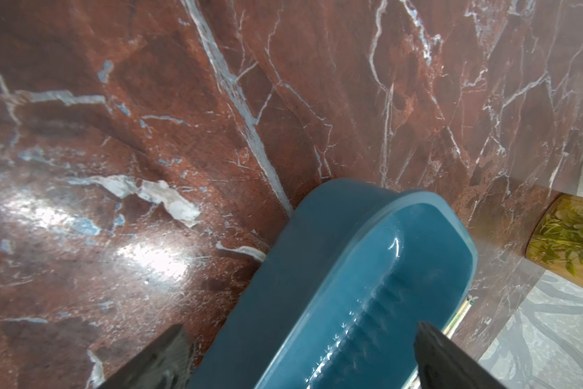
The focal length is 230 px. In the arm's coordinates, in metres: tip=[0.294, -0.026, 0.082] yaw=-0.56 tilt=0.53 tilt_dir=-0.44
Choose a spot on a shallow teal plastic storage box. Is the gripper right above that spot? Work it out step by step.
Shallow teal plastic storage box: at (289, 366)
Spot straight below the gripper: (245, 247)
Offset right in the image: about 0.027 m
Offset up in the image: about -0.130 m
Image right, in the arm's axes = (cos(yaw), sin(yaw)) = (cos(-0.56), sin(-0.56)) = (0.847, -0.531)
Image up, in the arm's axes = (-sin(yaw), cos(yaw)) = (0.531, 0.847)
Move = offset right * image right + offset up * image up = 0.027 * (0.847, -0.531) + (-0.130) * (0.531, 0.847) = (-0.046, -0.124) m
Target = tip + move = (0.294, -0.026) + (-0.046, -0.124) = (0.248, -0.150) m
Length of the move = sqrt((-0.046)^2 + (-0.124)^2) = 0.132 m
Lined up (within 0.02 m)? 0.132 >= 0.02, so no
